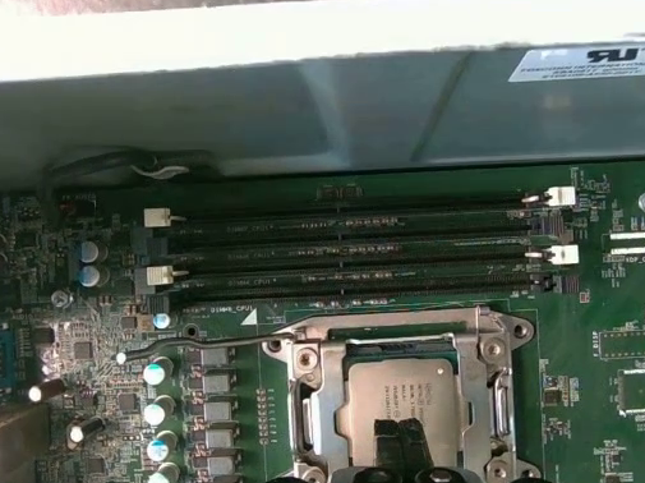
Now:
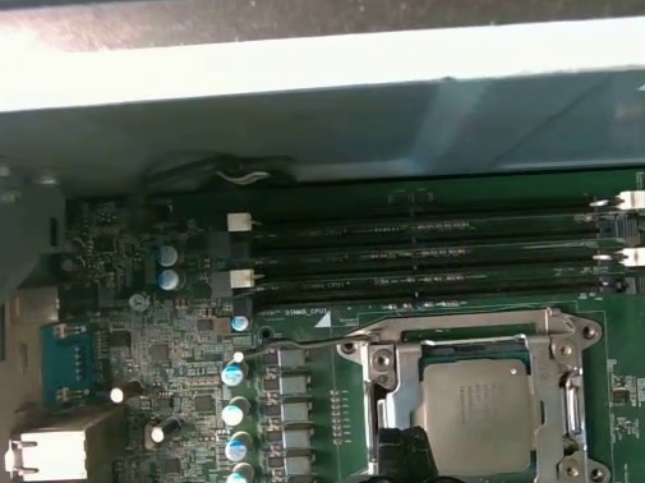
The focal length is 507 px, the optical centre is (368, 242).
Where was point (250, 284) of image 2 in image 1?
[169, 281]
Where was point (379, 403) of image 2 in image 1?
[304, 402]
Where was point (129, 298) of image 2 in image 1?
[51, 295]
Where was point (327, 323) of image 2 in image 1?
[253, 321]
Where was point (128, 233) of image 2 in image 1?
[49, 228]
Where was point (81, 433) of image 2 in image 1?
out of view
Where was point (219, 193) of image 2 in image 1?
[142, 188]
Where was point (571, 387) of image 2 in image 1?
[500, 387]
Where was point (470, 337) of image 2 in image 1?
[398, 336]
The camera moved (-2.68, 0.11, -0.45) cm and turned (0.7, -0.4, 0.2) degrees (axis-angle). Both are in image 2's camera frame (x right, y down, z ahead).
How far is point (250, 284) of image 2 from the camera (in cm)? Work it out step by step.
In image 1: (169, 281)
Lens distortion: small
Without the rotation = (169, 281) rotated by (-0.7, 0.4, -0.2) degrees = (173, 288)
Shift in x = 173 − 250 = -77 px
Pixels from centre = 173 − 368 = -195 px
Depth = (focal length × move right − pixels from centre × move ahead) / shift = (507 × (-2.68) − (-195) × (-0.45)) / (-77) = (-1358.76 − 87.75) / (-77) = -1446.51 / (-77) = 18.8 cm
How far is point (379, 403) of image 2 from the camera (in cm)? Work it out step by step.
In image 1: (304, 402)
Lens distortion: small
Without the rotation = (304, 402) rotated by (-0.7, 0.4, -0.2) degrees = (308, 409)
Shift in x = 308 − 379 = -71 px
Pixels from centre = 308 − 368 = -60 px
Depth = (focal length × move right − pixels from centre × move ahead) / shift = (507 × (-2.68) − (-60) × (-0.45)) / (-71) = (-1358.76 − 27) / (-71) = -1385.76 / (-71) = 19.5 cm
